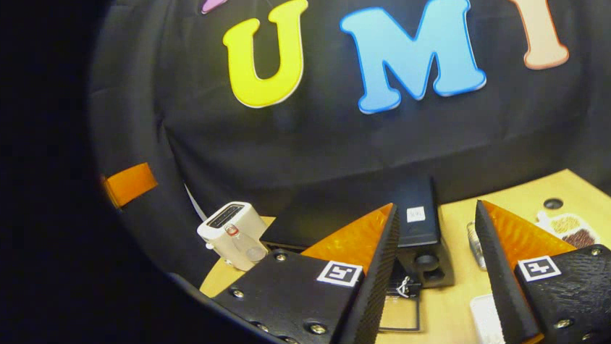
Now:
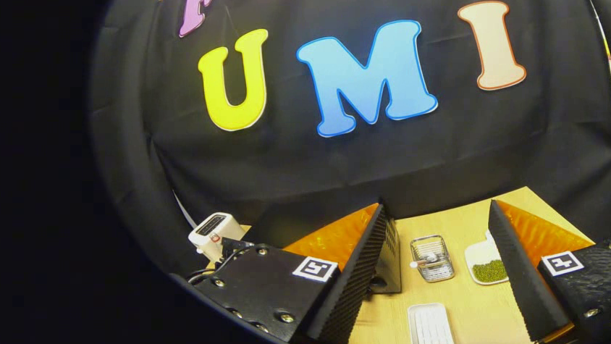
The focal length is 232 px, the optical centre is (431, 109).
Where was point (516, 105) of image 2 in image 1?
[559, 85]
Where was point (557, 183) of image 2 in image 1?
[597, 166]
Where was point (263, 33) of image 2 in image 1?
[302, 3]
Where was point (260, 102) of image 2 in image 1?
[296, 74]
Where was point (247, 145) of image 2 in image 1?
[274, 125]
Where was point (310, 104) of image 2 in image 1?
[352, 77]
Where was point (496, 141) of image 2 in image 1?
[542, 121]
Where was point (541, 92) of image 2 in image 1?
[581, 74]
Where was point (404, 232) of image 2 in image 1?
[449, 216]
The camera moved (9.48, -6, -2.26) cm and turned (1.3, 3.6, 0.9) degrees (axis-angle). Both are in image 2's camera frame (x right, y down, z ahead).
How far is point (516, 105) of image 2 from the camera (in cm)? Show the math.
In image 1: (559, 85)
Lens distortion: too large to triangulate
Depth ≈ 68.3 cm
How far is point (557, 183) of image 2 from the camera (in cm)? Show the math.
In image 1: (597, 166)
Lens distortion: too large to triangulate
Depth ≈ 67.0 cm
